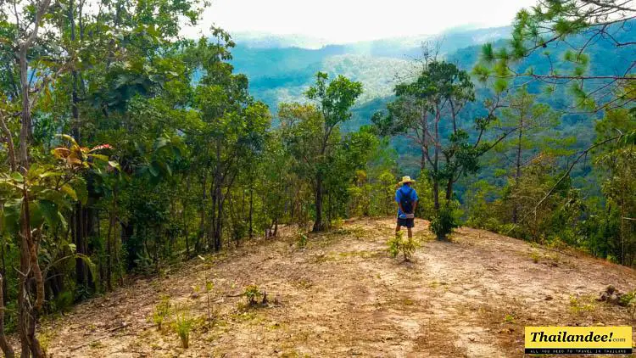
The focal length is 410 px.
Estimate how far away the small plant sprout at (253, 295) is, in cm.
595.7
